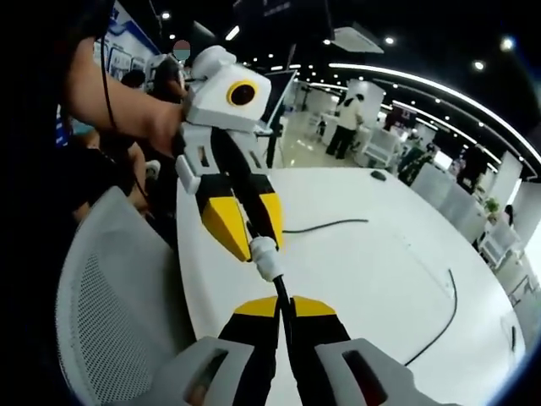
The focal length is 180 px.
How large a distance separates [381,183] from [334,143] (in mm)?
3079

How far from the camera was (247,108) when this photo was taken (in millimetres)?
143

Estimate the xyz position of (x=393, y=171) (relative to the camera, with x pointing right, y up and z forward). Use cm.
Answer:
(191.0, 64.1, 247.4)

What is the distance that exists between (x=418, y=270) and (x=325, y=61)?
20.090 ft

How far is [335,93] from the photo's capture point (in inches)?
177.81

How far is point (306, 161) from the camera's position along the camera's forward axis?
3071 millimetres

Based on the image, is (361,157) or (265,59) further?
(265,59)

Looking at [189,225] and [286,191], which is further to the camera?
[286,191]

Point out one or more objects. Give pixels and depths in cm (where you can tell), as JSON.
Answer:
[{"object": "gland", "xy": [264, 256], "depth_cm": 12.1}, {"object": "grey mesh chair", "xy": [111, 321]}, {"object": "black cable", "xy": [283, 296]}]

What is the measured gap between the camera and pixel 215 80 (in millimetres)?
109

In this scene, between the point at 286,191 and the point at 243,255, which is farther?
the point at 286,191

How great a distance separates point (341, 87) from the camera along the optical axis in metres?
4.658

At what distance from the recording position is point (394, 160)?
100.45 inches

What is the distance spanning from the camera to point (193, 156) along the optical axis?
0.123m

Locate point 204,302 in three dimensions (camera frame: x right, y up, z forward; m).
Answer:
(-0.119, -0.149, 0.242)

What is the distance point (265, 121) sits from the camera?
1.861ft

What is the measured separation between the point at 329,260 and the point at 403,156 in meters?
2.745

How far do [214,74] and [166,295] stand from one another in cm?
31.9
